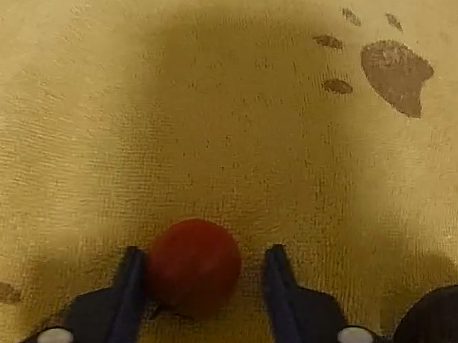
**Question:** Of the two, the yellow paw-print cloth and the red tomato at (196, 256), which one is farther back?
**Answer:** The yellow paw-print cloth is the farther one.

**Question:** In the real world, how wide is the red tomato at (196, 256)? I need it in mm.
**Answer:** Roughly 25 mm.

